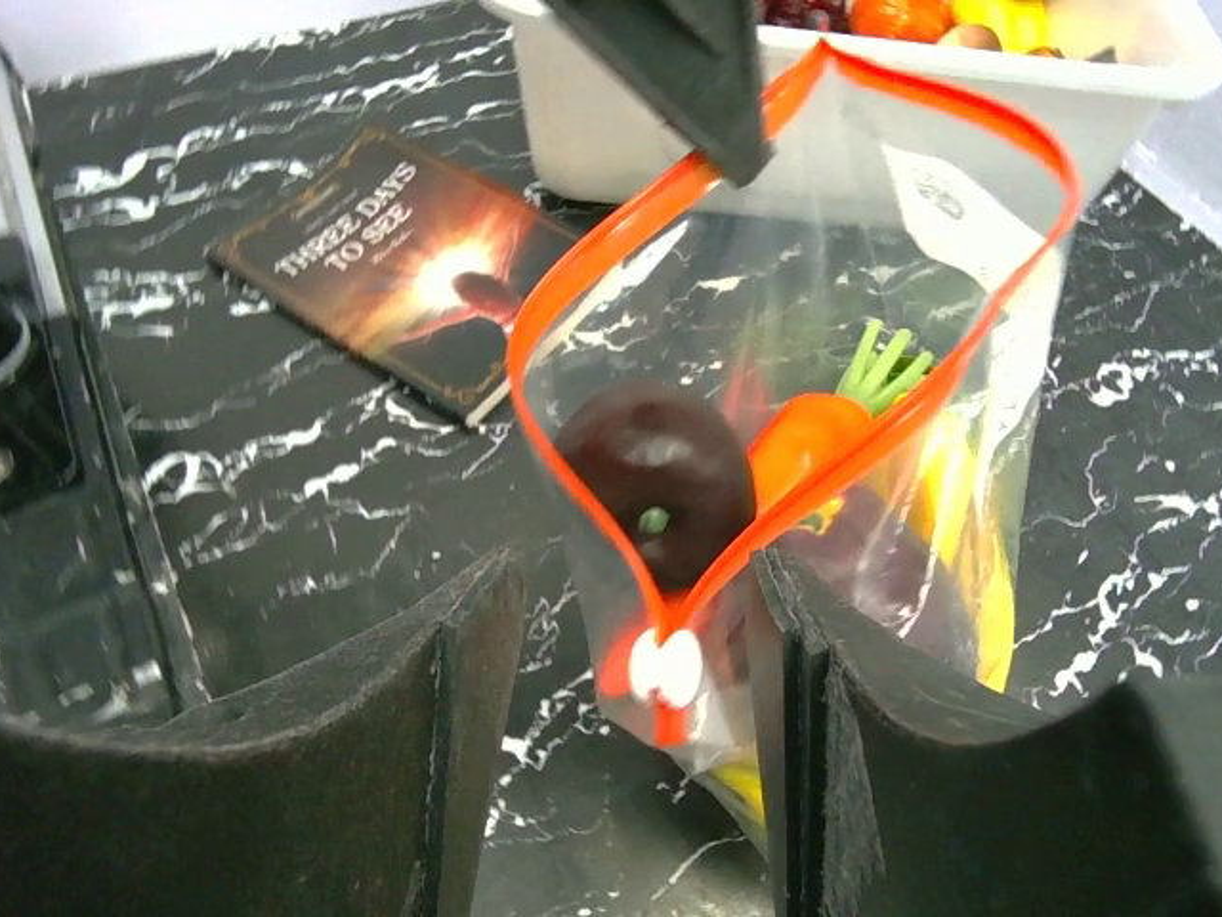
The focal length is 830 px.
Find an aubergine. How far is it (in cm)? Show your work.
Pixel: (646, 440)
Edges: (611, 513), (729, 427)
Span in the image = sqrt((729 - 611)^2 + (513 - 427)^2) = 146 px
Actual span ≈ 4.4 cm
Depth = focal length * actual span / span in the image = 830 * 4.4 / 146 = 25.0 cm
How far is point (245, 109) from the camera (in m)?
0.585
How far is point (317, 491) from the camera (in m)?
0.423
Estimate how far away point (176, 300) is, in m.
0.484
